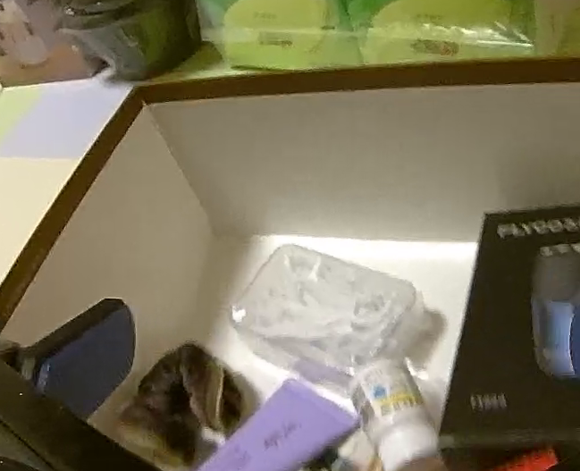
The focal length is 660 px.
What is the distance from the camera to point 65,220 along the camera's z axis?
0.970 ft

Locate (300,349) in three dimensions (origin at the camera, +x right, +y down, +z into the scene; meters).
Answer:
(0.005, 0.055, 0.318)

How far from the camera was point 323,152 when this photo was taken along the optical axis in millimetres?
329

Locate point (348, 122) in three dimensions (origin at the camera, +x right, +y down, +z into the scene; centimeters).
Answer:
(2.7, -5.2, 30.9)

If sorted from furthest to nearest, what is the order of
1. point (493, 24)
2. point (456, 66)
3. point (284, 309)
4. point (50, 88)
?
point (50, 88) → point (493, 24) → point (284, 309) → point (456, 66)

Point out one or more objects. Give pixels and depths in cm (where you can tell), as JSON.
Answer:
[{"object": "small bottle", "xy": [400, 413], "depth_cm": 25.4}, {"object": "purple tube", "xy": [266, 440], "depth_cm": 29.6}, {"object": "black carton", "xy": [561, 309]}, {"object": "clear case", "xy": [329, 306]}]

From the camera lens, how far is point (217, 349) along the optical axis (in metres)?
0.357

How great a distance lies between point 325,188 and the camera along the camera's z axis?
0.349m

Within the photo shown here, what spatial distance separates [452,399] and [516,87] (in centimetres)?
13.1

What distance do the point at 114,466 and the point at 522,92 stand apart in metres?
0.243

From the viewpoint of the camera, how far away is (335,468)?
0.938ft

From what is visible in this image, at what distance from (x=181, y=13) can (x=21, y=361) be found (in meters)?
0.492

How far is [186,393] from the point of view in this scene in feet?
1.025

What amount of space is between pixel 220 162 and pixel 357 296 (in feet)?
0.348

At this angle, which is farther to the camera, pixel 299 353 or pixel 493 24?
pixel 493 24

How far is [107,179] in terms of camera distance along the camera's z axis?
0.320 metres

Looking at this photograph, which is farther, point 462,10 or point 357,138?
point 462,10

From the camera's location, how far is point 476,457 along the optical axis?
218 millimetres
